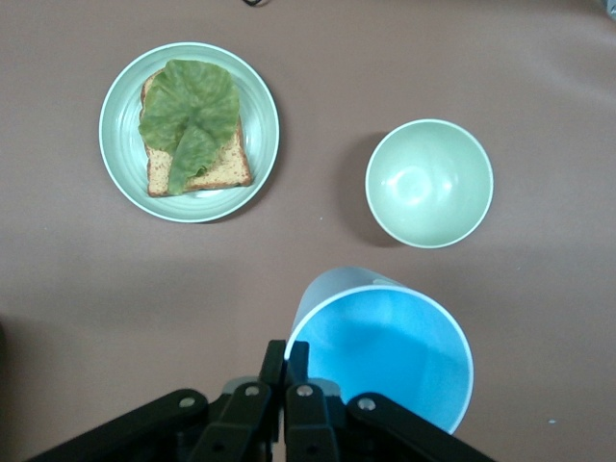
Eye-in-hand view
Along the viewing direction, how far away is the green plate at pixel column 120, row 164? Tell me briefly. Estimated at 41.8cm.
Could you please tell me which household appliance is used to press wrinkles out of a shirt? An iron.
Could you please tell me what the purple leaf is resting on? The leaf is actually green, and it's resting on a slice of bread.
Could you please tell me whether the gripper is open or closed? The gripper looks closed, with its fingers together.
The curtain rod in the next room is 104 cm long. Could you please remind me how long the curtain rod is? 104 cm.
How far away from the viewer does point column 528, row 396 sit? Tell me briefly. Estimated at 45.1cm.
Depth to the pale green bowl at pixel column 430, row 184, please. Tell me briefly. About 42.9cm.
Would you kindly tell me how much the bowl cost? I'm sorry, but I can't tell the bowl's price from a photo.
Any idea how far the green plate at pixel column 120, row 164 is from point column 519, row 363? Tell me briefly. Straight line: 52.5cm.
